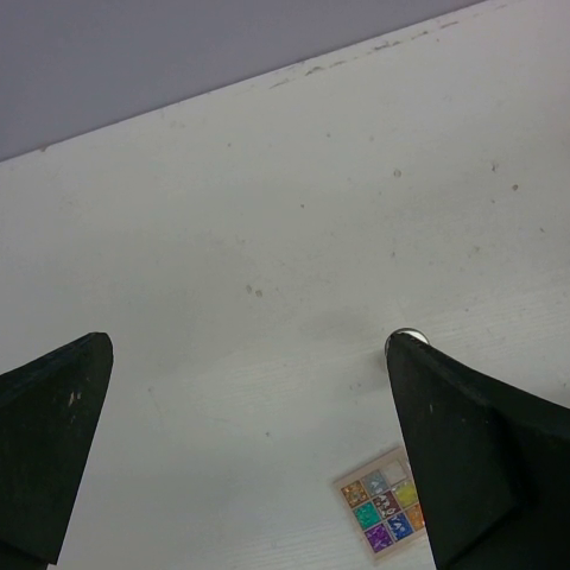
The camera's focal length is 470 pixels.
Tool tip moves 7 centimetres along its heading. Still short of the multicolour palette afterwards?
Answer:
no
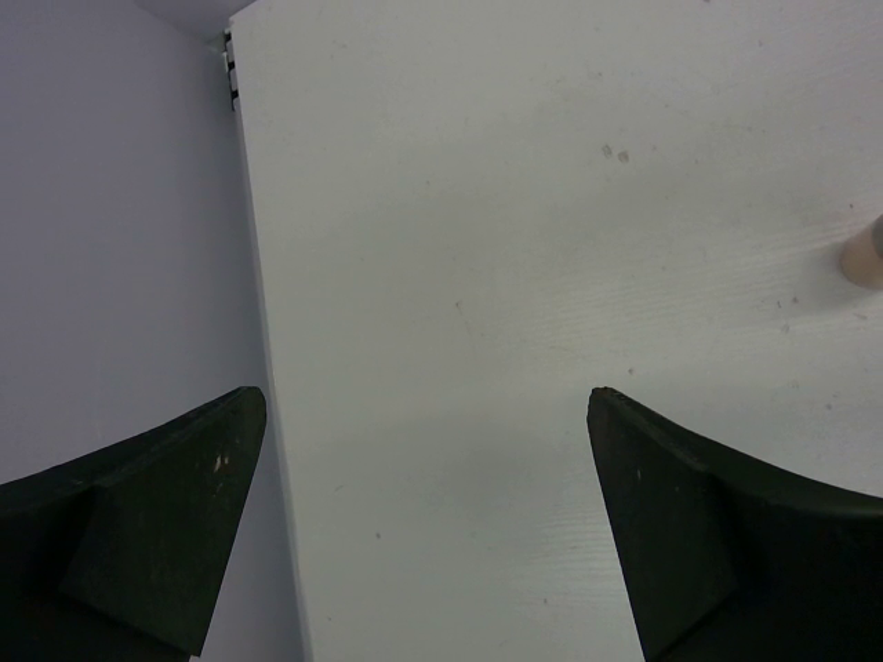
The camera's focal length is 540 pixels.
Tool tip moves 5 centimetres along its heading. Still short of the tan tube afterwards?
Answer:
yes
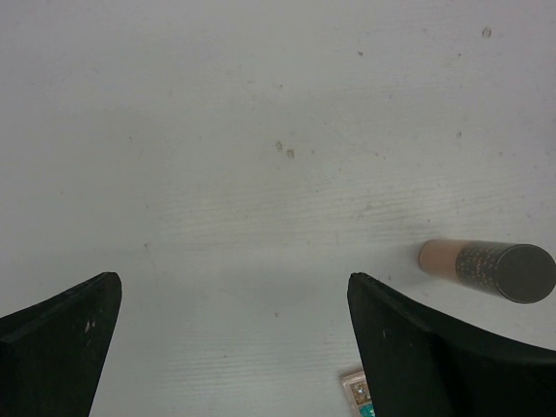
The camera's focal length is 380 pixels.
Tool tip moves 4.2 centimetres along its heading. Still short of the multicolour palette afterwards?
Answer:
no
